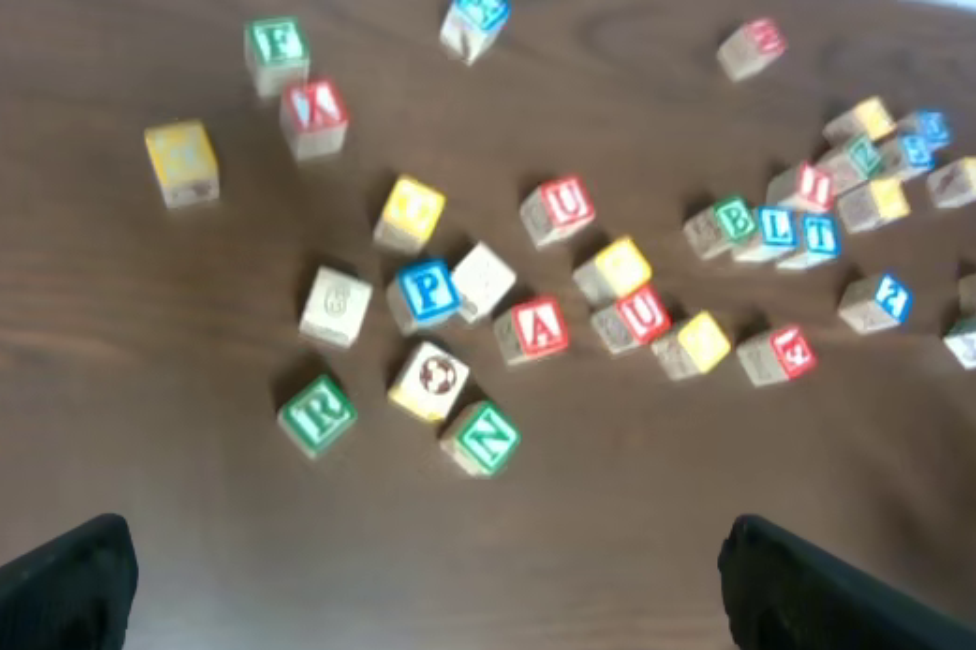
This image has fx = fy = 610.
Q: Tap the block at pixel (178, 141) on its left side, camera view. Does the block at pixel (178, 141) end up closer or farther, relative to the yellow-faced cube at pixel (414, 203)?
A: closer
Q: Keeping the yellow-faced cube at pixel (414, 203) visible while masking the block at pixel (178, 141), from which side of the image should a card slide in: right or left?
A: left
